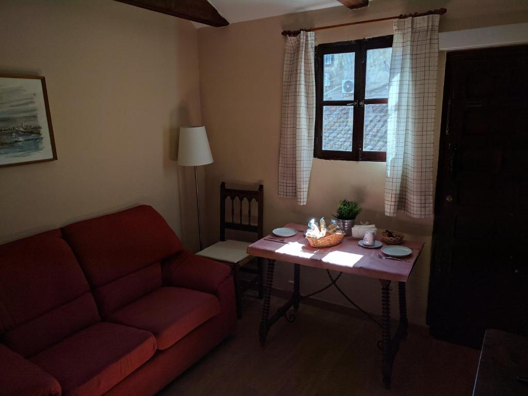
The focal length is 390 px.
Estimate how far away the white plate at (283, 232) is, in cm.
307.4
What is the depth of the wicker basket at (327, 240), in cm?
273.2
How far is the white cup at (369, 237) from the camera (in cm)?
274.2
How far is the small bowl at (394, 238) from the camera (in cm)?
274.8
